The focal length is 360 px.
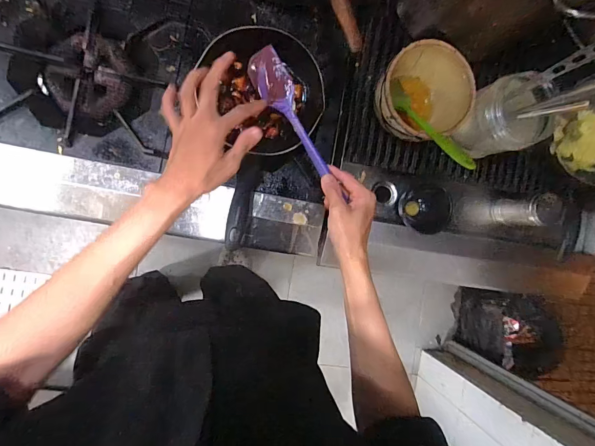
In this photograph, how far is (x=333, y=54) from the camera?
0.681 meters

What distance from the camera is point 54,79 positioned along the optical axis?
60.9 centimetres

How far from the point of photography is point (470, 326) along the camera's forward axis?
1.688 m

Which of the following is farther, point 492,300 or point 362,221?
point 492,300

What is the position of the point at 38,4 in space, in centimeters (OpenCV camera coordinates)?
(-43.6, -36.9, 59.9)

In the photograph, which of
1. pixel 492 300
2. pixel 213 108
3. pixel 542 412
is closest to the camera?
pixel 213 108

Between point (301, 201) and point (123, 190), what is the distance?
0.317 metres

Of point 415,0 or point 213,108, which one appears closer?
point 213,108

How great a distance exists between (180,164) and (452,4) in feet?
1.706

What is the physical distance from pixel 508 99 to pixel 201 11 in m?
0.563

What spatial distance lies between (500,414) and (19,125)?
4.861ft

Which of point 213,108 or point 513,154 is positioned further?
point 513,154

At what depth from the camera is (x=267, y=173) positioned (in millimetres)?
661

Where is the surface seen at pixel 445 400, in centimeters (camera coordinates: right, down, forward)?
(59.7, 71.6, 145.7)

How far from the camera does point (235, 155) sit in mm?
447

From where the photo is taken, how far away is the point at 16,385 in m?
0.330

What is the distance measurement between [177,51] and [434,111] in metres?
0.476

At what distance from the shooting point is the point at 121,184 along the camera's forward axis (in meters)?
0.627

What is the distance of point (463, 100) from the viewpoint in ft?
1.980

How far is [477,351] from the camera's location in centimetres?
161.2

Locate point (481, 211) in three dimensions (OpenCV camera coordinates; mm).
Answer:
(412, -25, 808)

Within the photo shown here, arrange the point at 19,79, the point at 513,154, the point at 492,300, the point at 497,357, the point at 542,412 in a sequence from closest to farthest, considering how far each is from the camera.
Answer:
the point at 19,79
the point at 513,154
the point at 542,412
the point at 497,357
the point at 492,300

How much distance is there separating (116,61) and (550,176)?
32.92 inches
